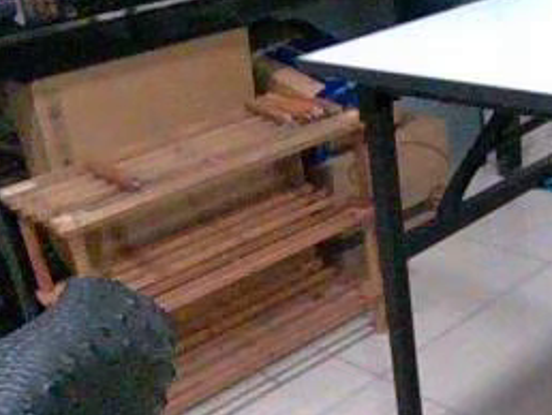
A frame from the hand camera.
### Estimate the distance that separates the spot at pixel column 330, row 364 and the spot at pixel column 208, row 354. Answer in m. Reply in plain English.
Taking depth into account, the spot at pixel column 330, row 364 and the spot at pixel column 208, row 354 are 0.22m apart.

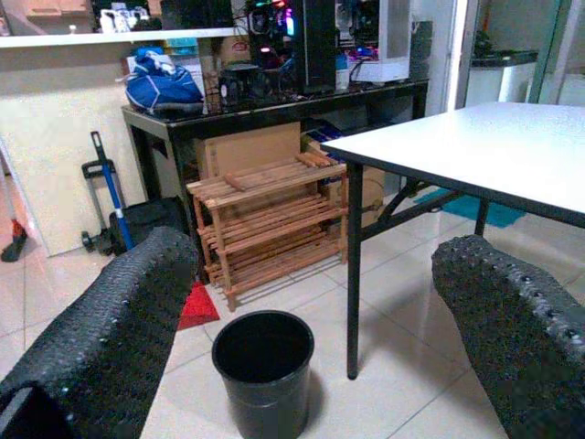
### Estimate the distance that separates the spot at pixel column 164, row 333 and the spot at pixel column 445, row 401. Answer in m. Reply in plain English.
Taking depth into account, the spot at pixel column 164, row 333 and the spot at pixel column 445, row 401 are 1.10m apart.

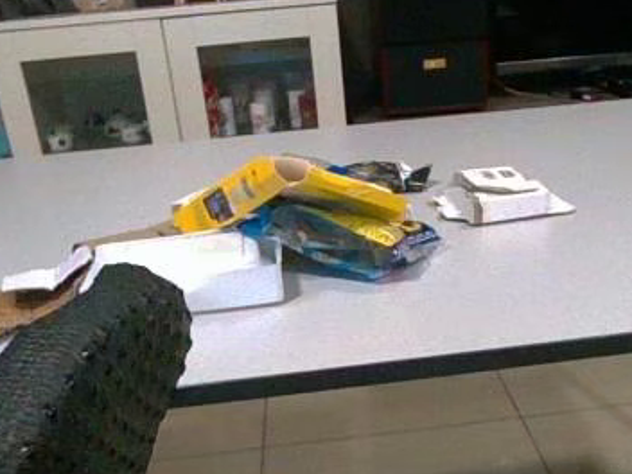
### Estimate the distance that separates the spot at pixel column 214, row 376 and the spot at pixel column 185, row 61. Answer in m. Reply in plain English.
Taking depth into account, the spot at pixel column 214, row 376 and the spot at pixel column 185, row 61 are 1.16m apart.

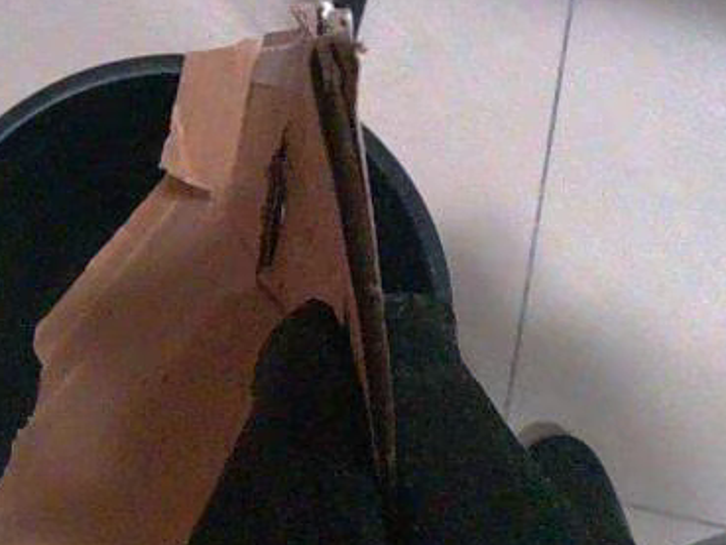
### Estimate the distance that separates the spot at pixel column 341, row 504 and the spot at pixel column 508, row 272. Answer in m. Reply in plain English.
Taking depth into account, the spot at pixel column 341, row 504 and the spot at pixel column 508, row 272 are 0.59m apart.

